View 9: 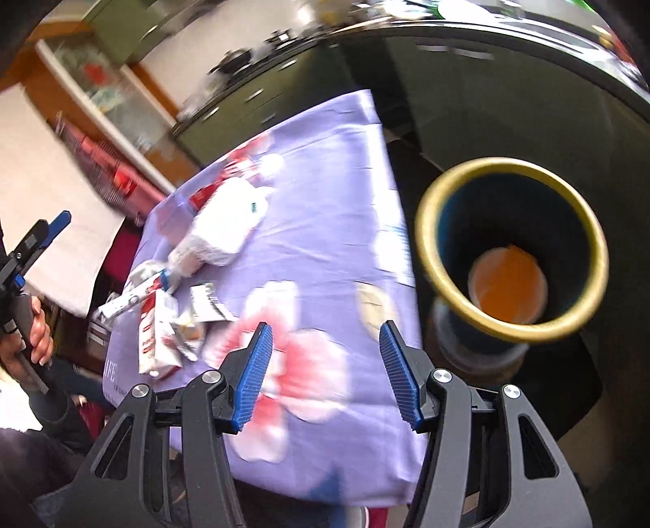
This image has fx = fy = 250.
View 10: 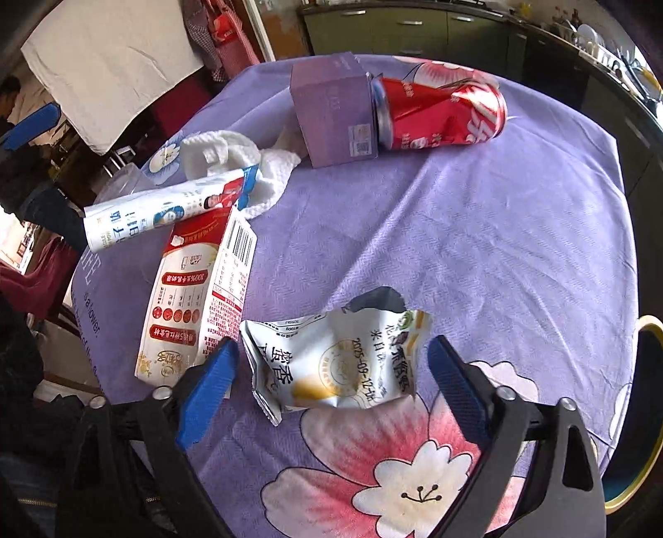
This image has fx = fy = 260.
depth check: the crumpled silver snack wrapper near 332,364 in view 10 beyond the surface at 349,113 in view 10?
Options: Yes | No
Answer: No
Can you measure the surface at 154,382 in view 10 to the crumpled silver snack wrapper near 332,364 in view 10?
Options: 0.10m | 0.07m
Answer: 0.10m
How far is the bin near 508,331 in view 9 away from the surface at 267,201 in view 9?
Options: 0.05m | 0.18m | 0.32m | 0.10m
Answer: 0.32m
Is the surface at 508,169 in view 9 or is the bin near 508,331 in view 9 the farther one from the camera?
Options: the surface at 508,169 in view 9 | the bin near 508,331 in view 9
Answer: the surface at 508,169 in view 9
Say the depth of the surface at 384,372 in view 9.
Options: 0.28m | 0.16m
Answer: 0.16m
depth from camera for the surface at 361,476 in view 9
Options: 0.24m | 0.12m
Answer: 0.12m
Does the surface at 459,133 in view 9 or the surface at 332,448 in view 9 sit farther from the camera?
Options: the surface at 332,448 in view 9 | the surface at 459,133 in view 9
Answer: the surface at 459,133 in view 9
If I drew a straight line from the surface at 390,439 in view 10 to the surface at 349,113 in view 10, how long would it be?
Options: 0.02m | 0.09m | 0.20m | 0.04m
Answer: 0.20m
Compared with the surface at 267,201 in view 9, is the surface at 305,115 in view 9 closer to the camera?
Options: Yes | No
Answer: No
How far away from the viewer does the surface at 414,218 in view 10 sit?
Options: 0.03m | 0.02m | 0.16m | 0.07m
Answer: 0.16m
